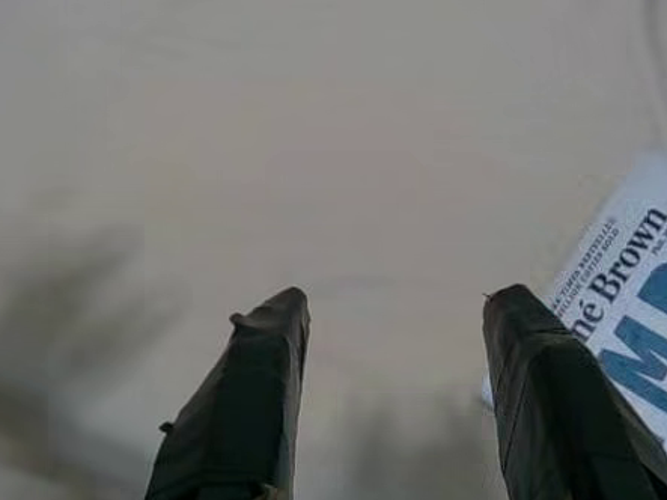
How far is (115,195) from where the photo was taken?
0.341 metres

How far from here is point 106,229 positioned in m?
0.331

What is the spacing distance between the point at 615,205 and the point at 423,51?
0.157 metres

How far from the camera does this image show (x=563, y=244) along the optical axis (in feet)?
1.001

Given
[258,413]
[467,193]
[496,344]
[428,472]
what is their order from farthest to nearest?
[467,193], [428,472], [496,344], [258,413]

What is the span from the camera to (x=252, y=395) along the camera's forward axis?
72 millimetres

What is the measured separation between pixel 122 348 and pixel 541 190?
22.9 centimetres

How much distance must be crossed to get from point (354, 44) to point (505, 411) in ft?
1.087

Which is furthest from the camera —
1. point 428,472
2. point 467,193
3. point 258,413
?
point 467,193

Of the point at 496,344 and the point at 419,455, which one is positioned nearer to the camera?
the point at 496,344

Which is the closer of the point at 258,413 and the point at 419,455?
the point at 258,413

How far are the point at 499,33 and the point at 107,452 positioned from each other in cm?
32.5

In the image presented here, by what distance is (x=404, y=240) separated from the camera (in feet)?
1.031

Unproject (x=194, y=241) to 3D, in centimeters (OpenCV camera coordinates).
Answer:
(-7.4, -0.4, 32.3)

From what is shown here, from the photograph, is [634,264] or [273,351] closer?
[273,351]

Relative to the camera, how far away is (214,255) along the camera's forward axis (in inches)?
12.53

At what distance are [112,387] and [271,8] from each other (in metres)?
0.263

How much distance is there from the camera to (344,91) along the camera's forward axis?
1.199 ft

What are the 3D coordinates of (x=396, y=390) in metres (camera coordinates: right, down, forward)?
(0.029, 0.064, 0.279)

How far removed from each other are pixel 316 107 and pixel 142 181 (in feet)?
0.360

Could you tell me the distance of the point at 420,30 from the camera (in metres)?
0.384

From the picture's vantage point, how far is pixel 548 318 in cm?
9.1

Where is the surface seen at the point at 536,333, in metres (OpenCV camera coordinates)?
(0.029, 0.012, 0.086)
